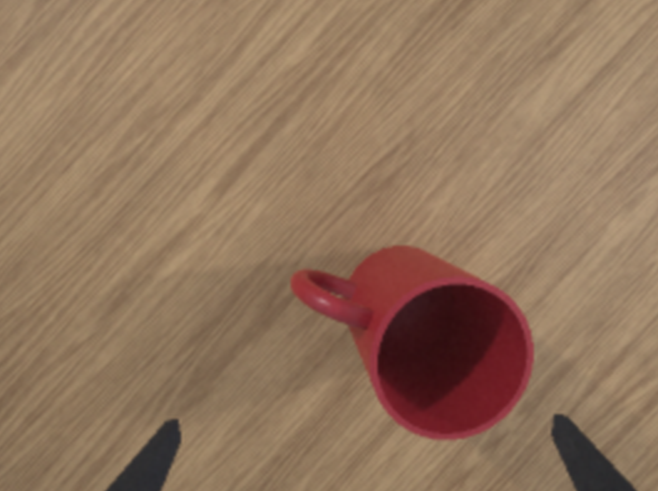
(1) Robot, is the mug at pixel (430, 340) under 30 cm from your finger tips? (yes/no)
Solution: yes
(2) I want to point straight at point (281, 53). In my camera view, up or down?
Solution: up
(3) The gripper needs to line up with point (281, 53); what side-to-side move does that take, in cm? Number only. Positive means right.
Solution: -4.6
